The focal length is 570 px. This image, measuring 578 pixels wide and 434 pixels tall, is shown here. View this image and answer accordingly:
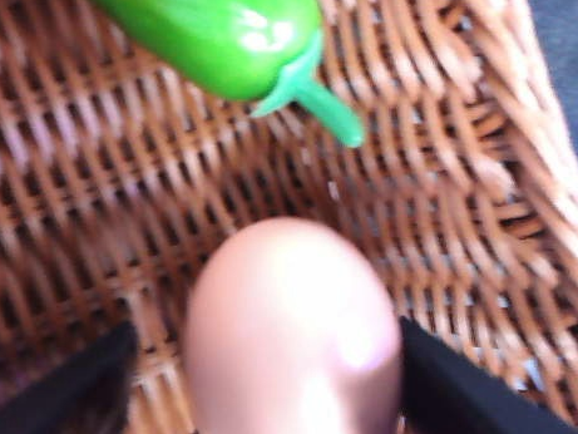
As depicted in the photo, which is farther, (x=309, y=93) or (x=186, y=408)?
(x=186, y=408)

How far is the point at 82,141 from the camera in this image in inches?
4.96

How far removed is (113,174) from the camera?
5.07 inches

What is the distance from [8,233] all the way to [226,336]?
55 mm

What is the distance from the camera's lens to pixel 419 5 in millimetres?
112

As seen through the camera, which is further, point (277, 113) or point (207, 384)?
point (277, 113)

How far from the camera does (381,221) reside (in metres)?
0.13

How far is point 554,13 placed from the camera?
193 mm

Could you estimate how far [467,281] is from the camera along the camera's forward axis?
0.417 feet

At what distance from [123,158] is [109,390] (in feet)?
0.17

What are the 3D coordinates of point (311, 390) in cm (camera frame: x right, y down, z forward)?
(0.4, 2.9, 9.6)

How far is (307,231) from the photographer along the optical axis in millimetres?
112

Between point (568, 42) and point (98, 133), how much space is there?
15.9 cm

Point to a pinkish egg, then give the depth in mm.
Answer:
(294,354), 98 mm

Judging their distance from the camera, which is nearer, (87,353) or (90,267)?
(87,353)

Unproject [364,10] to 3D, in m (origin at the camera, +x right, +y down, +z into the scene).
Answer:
(0.016, -0.043, 0.118)

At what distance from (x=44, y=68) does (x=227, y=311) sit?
0.07m

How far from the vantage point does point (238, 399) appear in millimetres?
99
